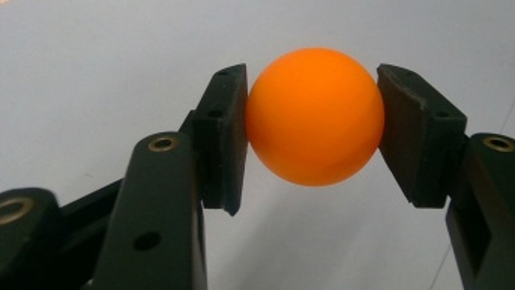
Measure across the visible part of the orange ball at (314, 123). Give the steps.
Real size ≈ 4.4 cm
Edge pixels: (314, 48), (314, 185)
Size in the image = 185 − 48 = 137 px
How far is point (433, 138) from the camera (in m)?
0.082
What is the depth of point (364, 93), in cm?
10.0
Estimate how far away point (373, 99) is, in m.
0.102
